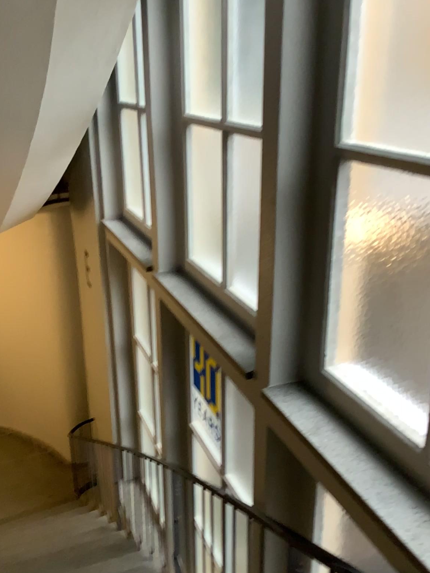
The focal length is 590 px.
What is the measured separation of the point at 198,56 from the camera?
352cm

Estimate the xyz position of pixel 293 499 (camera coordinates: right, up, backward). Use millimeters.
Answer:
(353, -962, -2630)

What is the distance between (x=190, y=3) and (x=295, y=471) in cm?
260

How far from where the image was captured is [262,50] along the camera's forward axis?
210 cm

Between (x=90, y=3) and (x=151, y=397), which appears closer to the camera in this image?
(x=90, y=3)

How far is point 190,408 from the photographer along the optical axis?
4019mm

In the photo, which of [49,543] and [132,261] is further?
[49,543]

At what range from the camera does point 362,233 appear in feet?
7.13

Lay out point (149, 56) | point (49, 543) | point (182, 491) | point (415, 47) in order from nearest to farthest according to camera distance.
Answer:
point (415, 47)
point (149, 56)
point (182, 491)
point (49, 543)

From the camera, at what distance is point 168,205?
3.79 m

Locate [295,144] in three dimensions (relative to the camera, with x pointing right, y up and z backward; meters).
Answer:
(0.29, 0.51, -2.12)

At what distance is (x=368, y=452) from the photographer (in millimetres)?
2008

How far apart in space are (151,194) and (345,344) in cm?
196

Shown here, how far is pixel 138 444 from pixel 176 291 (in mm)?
1928

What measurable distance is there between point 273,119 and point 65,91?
1494 millimetres

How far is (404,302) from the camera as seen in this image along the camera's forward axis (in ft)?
5.98

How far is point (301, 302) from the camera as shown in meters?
2.34

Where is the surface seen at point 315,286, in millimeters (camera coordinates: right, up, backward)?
(387, 1, -2262)

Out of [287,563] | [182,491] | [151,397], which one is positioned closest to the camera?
[287,563]

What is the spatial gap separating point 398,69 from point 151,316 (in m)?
2.65

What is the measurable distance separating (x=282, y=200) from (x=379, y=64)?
58cm

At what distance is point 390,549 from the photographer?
168 cm

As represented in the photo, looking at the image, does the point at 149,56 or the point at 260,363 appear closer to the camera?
the point at 260,363
